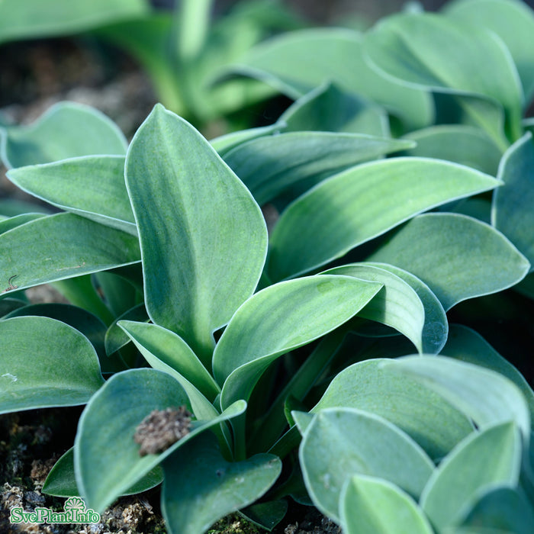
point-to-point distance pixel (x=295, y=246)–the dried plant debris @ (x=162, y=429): 3 inches
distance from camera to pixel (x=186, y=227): 9 inches
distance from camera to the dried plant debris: 8 inches
